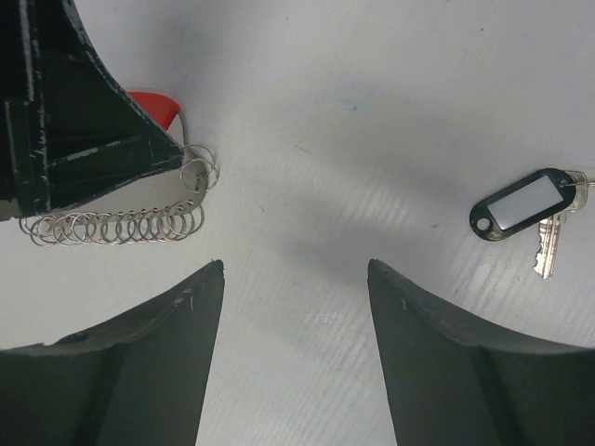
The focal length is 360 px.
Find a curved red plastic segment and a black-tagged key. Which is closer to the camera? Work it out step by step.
Curved red plastic segment: at (162, 109), depth ~ 23.7 cm
Black-tagged key: at (544, 192), depth ~ 17.4 cm
Compare the depths: 17.4 < 23.7
Closer: black-tagged key
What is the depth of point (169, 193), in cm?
24.2
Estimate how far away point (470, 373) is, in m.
0.06
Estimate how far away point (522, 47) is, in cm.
17.6
